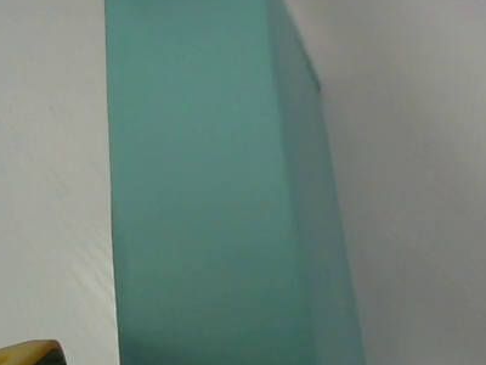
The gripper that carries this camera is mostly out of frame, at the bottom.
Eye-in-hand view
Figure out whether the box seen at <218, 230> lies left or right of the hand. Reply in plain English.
To grasp the box seen at <218, 230>, the jaws have to slide left.

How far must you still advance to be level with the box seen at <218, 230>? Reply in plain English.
Along the gripper's pointing direction, the box seen at <218, 230> lies ahead of the fingertips by 1.2 centimetres.

